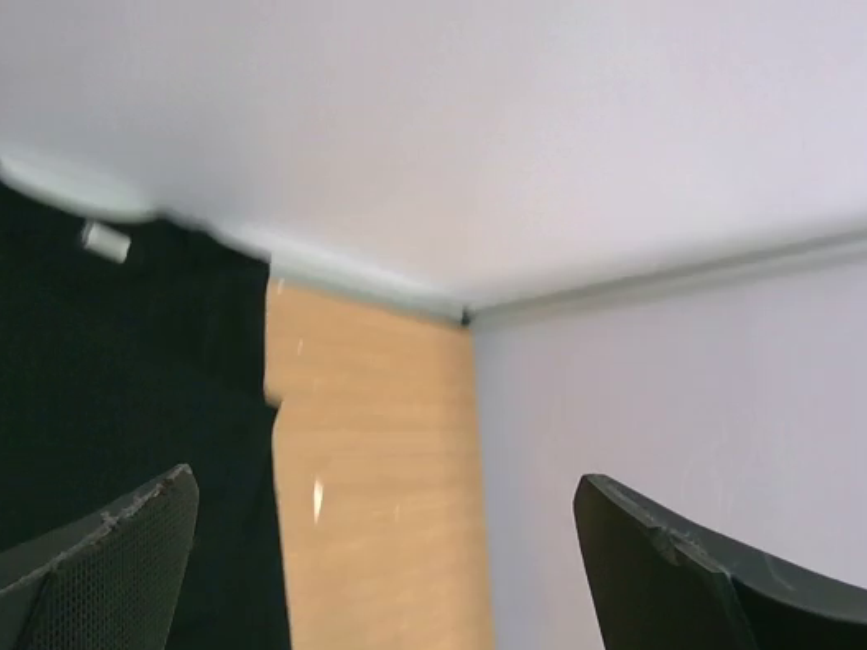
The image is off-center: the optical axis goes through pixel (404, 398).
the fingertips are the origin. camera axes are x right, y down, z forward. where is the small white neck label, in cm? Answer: (-19.2, -12.1, 27.1)
